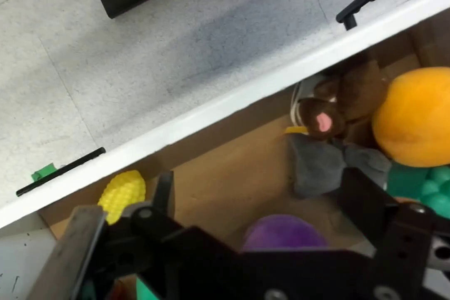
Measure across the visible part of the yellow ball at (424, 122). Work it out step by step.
Actual size ≈ 6.0 cm
Edges: (424, 68), (424, 166)
Size in pixels = 166 - 68 = 98 px
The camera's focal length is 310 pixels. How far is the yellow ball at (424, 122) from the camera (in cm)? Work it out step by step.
Depth = focal length × actual size / size in pixels = 310 × 6.0 / 98 = 19.0 cm
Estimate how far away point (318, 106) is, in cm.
19.9
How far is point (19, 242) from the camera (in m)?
0.234
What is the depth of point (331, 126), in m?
0.197
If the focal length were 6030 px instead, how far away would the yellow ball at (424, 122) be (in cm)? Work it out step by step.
Depth = focal length × actual size / size in pixels = 6030 × 6.0 / 98 = 369.2 cm
